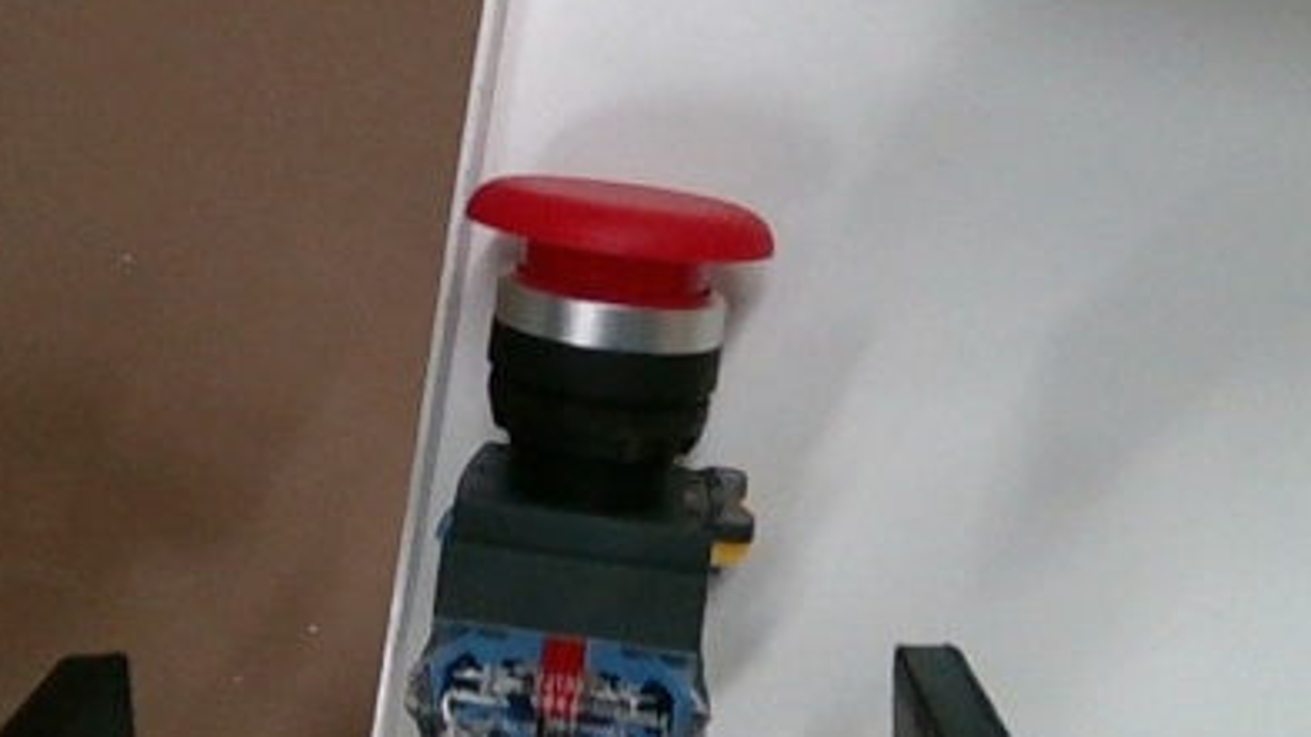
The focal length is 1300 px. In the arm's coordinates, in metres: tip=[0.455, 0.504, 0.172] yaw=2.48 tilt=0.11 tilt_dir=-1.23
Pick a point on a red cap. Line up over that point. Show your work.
Red cap: pixel (602, 238)
Going straight down, the gripper lands at: (522, 643)
Error right in the image ≈ 0.010 m
Error up in the image ≈ 0.054 m
Image right, in the arm's axes = (cos(yaw), sin(yaw)) = (cos(2.48), sin(2.48)) = (-0.789, 0.614)
Image up, in the arm's axes = (-sin(yaw), cos(yaw)) = (-0.614, -0.789)
Move = error right × image right + error up × image up = 0.010 × (-0.789, 0.614) + 0.054 × (-0.614, -0.789) = (-0.041, -0.036) m
Target = tip + move = (0.455, 0.504) + (-0.041, -0.036) = (0.414, 0.468) m
Distance to move = √((-0.041)² + (-0.036)²) = 0.055 m
Lined up already (within 0.02 m)? 0.055 ≥ 0.02, so no
